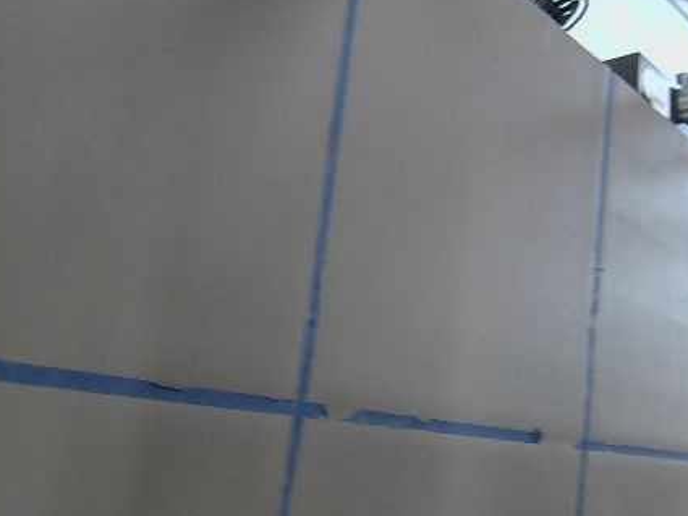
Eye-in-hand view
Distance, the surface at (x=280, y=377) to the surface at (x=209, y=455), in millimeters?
It comes to 75 millimeters.
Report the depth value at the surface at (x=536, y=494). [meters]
Looks like 0.740 meters.
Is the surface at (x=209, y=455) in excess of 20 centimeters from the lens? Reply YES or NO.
YES
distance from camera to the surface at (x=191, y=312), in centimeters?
Looks like 45.7 centimeters.
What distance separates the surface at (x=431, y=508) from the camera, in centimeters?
The surface at (x=431, y=508) sits about 63.9 centimeters away.
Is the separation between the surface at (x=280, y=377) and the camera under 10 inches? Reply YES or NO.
NO
